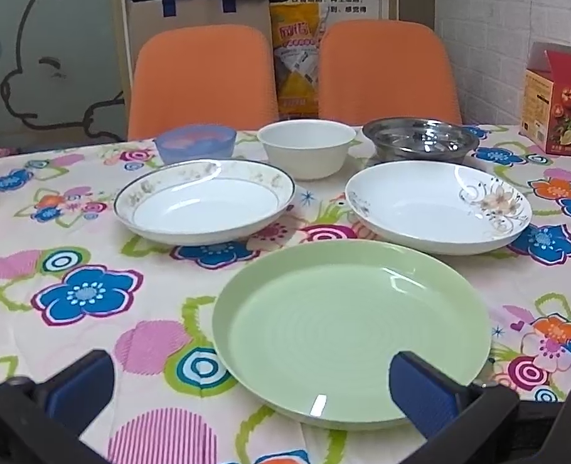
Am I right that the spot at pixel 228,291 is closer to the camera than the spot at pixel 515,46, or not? Yes.
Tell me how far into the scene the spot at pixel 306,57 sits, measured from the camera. 1.431 m.
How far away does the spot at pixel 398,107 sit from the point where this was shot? 1.137 m.
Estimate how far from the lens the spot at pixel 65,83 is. 1.537 m.
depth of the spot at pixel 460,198 0.477 m.
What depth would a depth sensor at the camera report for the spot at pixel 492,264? 0.375 m.
